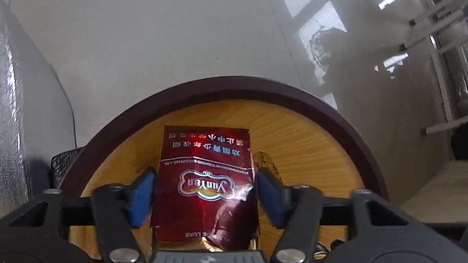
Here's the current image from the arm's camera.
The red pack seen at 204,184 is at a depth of 118 millimeters.
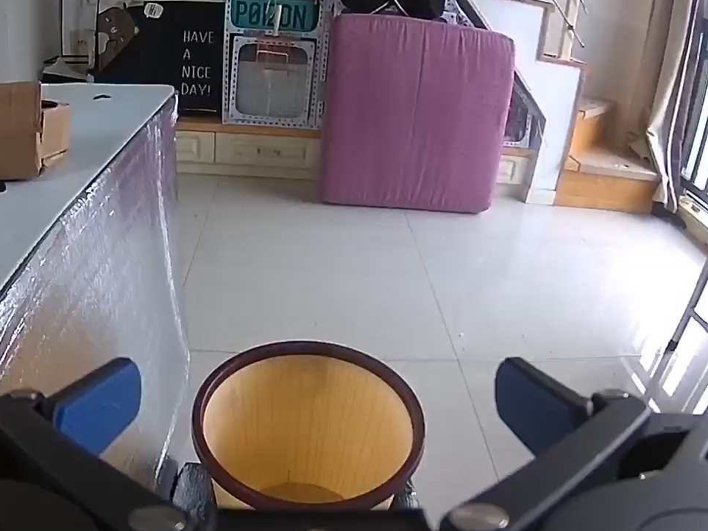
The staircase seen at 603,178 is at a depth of 2481 millimeters.
